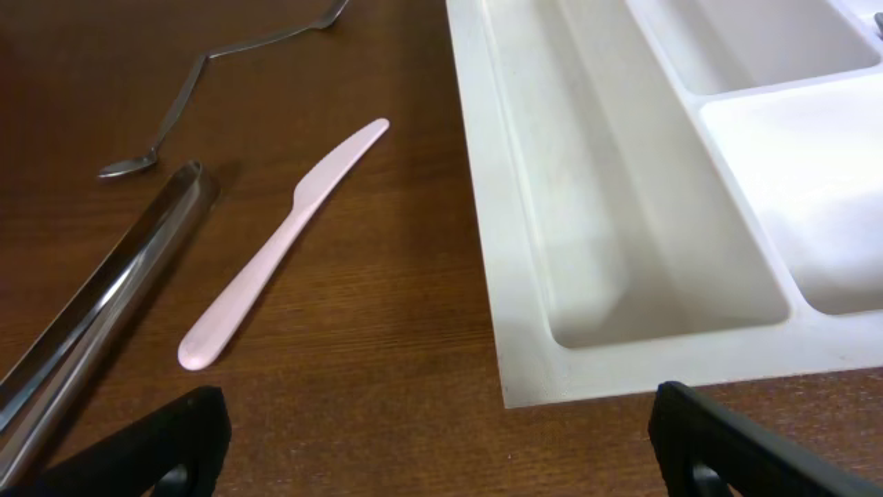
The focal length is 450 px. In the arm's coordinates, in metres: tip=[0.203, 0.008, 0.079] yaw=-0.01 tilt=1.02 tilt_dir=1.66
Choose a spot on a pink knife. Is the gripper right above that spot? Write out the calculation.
Pink knife: at (213, 330)
Where the gripper would land: (478, 463)
Error right in the image ≈ -0.128 m
Error up in the image ≈ 0.060 m
Image right, in the arm's axes = (cos(yaw), sin(yaw)) = (cos(-0.01), sin(-0.01)) = (1.000, -0.010)
Image up, in the arm's axes = (-sin(yaw), cos(yaw)) = (0.010, 1.000)
Move = error right × image right + error up × image up = -0.128 × (1.000, -0.010) + 0.060 × (0.010, 1.000) = (-0.127, 0.061) m
Target = tip + move = (0.203, 0.008) + (-0.127, 0.061) = (0.076, 0.069) m
Length of the move = √((-0.127)² + 0.061²) = 0.141 m
Lined up (within 0.02 m)? 0.141 ≥ 0.02, so no
